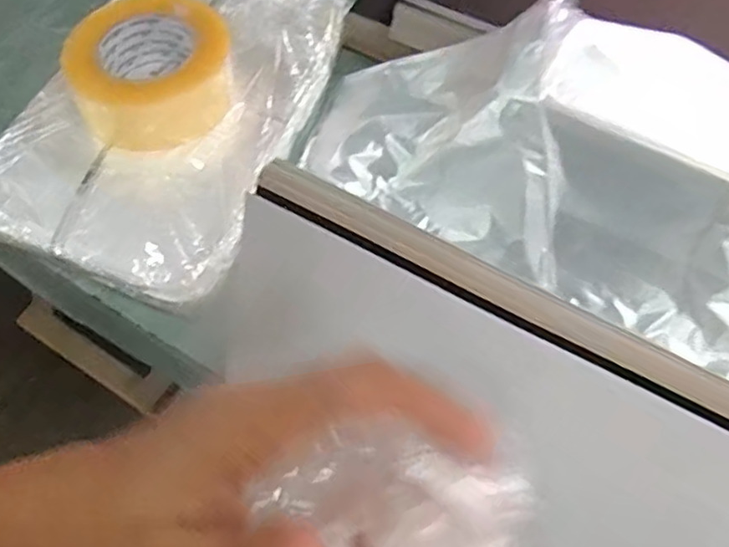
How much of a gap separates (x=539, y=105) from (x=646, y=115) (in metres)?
0.062

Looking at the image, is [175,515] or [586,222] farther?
[586,222]

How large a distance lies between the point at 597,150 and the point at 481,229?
89mm

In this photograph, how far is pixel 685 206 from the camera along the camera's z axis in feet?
1.340

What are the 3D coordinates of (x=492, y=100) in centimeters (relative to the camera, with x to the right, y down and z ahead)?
(8.3, -11.5, 42.8)

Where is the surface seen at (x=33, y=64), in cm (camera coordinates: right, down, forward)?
(-32.7, -20.6, 57.6)

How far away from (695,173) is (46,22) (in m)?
0.577

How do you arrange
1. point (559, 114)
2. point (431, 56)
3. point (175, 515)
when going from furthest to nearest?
1. point (431, 56)
2. point (559, 114)
3. point (175, 515)

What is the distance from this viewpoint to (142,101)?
490mm

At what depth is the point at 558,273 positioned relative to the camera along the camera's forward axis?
459mm

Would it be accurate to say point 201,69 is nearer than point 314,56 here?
Yes

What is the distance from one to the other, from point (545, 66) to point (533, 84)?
1.4cm

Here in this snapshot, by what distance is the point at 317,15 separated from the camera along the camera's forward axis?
562mm

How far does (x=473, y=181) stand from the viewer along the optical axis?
451 millimetres

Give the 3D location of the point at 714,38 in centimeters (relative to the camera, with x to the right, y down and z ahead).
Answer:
(28.4, -19.5, 55.5)

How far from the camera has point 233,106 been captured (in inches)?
19.87

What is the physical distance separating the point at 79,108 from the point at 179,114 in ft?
0.281

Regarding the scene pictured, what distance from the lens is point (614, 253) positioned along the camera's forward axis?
44.1 cm

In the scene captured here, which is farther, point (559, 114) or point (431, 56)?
point (431, 56)

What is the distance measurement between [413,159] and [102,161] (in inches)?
9.73

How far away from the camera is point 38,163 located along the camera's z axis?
0.474 metres

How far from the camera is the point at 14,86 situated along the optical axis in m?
0.569

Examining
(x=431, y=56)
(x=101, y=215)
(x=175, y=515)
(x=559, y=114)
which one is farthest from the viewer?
(x=431, y=56)
